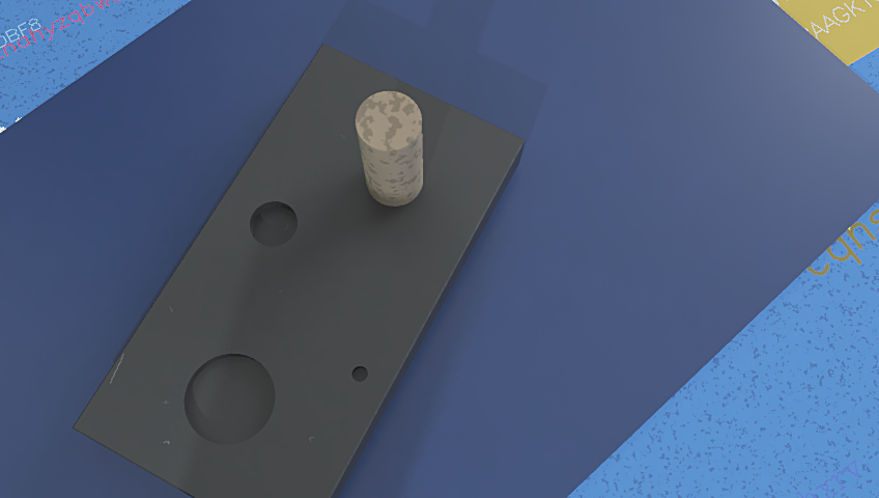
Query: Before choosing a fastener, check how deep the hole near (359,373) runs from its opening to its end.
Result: 4 millimetres
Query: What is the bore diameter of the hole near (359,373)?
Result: 5 millimetres
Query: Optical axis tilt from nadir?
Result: 18°
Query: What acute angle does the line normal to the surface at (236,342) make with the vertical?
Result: 0°
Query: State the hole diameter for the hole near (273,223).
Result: 17 millimetres
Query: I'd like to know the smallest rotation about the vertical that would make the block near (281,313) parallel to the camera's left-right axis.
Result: 62°
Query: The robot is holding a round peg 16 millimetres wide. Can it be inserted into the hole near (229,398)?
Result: Yes
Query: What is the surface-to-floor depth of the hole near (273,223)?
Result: 6 millimetres
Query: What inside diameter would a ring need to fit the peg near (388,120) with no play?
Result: 20 millimetres
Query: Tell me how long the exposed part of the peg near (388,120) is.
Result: 47 millimetres
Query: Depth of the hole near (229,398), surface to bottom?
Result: 4 millimetres
